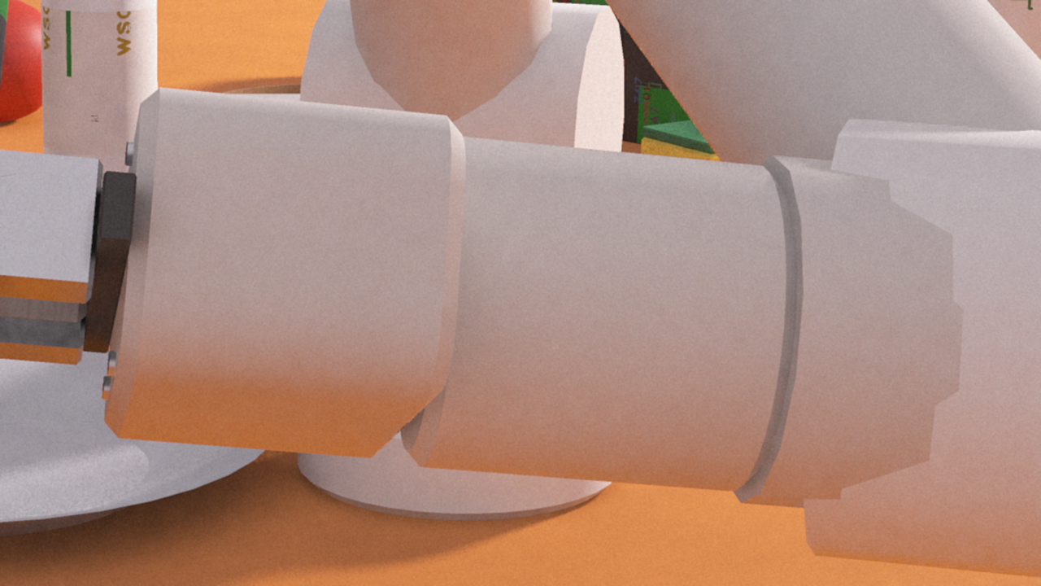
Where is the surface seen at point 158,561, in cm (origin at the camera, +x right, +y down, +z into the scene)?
(-12.8, 9.4, 100.4)

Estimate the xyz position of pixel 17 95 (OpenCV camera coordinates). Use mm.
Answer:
(-307, -120, 1740)

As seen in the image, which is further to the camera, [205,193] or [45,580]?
[45,580]

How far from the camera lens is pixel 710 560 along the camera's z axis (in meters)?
1.019

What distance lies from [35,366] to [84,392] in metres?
0.030

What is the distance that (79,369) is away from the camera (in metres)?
1.178

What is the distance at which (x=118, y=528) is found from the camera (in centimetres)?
103.7

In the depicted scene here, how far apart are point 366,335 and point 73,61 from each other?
0.974 metres

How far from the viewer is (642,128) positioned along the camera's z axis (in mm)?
1672

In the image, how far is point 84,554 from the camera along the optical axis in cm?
100.9

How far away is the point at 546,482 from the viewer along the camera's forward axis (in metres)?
1.058

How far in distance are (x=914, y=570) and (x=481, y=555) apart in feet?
0.505

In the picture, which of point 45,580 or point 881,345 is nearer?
point 881,345

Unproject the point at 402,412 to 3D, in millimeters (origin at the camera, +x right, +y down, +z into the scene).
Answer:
(-23, 23, 554)

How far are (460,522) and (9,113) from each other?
2.560 ft

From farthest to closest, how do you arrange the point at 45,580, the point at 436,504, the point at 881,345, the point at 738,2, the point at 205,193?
the point at 436,504, the point at 45,580, the point at 738,2, the point at 881,345, the point at 205,193

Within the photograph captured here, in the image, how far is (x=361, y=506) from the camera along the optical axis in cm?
106.5

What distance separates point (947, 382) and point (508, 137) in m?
0.469

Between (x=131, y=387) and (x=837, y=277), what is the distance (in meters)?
0.142

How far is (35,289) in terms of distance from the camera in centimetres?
53.8

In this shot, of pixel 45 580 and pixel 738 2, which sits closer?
pixel 738 2

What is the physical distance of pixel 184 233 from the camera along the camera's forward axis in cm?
52.5

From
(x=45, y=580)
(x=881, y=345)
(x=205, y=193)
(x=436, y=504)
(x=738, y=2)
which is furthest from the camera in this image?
(x=436, y=504)
